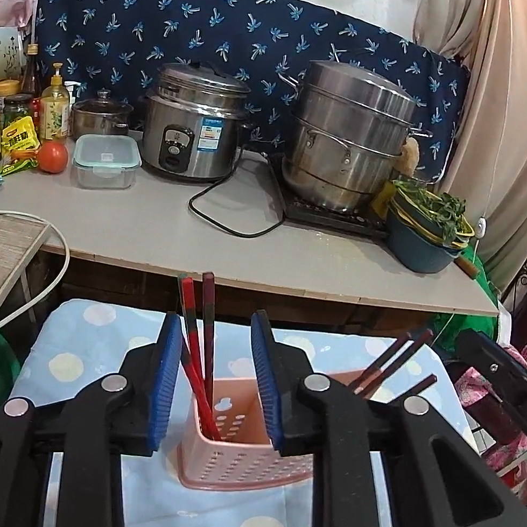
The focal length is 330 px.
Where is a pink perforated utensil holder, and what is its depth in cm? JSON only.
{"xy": [242, 461], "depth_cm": 22.9}
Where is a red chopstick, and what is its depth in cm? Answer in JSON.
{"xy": [206, 276], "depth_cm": 20.8}
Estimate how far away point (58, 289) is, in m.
0.705
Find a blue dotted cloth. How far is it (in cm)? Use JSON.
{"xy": [81, 330], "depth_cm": 43.1}
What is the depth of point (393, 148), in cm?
65.2
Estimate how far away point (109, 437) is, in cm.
6.2
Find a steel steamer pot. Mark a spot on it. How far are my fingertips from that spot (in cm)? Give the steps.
Where the fingertips would meet: at (214, 319), depth ~ 13.1 cm
Steel steamer pot: at (194, 121), depth ~ 70.0 cm
Ahead = object depth - fingertip depth = 70.0 - 13.1 = 56.9 cm
Right of the fingertips ~ -4.6 cm
Down from the fingertips ~ -28.1 cm
Straight-line distance = sqrt(ahead**2 + right**2 + down**2) = sqrt(56.9**2 + (-4.6)**2 + (-28.1)**2) = 63.6 cm
